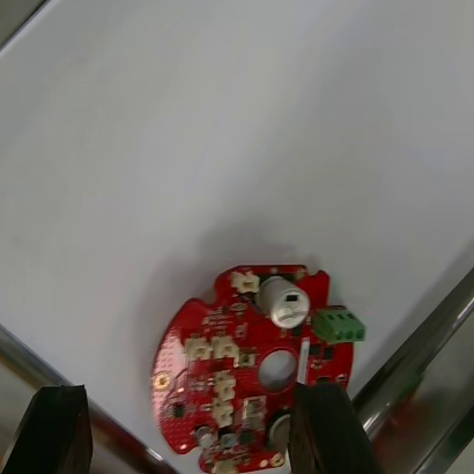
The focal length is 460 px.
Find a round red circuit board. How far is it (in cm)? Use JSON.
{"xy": [251, 369], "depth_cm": 18.6}
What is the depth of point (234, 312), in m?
0.181
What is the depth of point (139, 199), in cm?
18.7
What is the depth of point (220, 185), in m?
0.191
